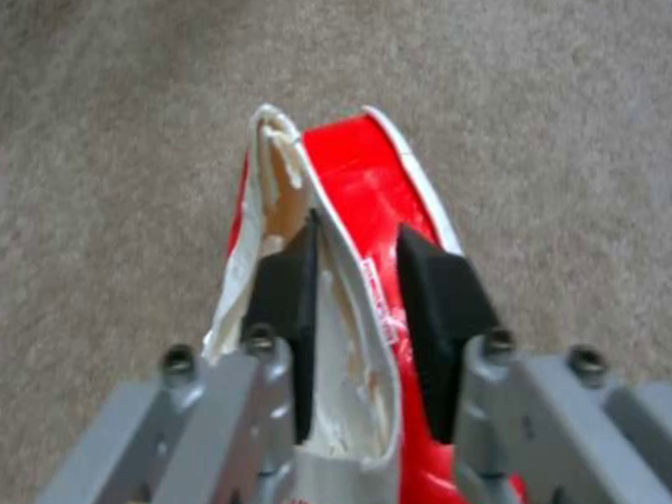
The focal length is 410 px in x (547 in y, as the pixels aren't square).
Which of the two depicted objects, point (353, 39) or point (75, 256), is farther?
point (353, 39)

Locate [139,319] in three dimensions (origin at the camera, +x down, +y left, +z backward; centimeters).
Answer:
(2.2, 8.7, -17.7)

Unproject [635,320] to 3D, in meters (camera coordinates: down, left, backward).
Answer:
(0.021, -0.124, -0.168)

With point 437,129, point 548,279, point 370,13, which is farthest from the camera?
point 370,13

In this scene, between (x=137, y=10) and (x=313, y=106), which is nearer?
(x=313, y=106)

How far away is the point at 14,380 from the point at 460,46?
260 millimetres

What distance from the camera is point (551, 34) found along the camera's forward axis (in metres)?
0.244

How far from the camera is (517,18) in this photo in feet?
0.823

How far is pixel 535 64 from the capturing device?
23.3 centimetres

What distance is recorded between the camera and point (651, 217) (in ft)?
0.619

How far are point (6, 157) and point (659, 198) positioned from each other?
340 millimetres

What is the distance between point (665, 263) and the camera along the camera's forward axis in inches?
7.02

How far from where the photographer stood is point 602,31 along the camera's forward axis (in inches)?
9.57

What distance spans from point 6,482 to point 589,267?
9.78 inches

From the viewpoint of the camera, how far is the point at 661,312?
0.169m

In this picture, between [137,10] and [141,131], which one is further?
[137,10]

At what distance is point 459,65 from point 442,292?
16.9 cm

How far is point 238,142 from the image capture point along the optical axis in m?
0.218

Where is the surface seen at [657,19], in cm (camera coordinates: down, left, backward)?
(-10.4, -19.2, -24.5)

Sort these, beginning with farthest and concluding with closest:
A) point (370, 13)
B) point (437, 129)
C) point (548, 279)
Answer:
point (370, 13) > point (437, 129) > point (548, 279)

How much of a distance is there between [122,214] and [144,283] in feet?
0.118

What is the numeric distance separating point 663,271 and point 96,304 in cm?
25.2

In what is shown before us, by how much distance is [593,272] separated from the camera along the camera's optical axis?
0.583 ft
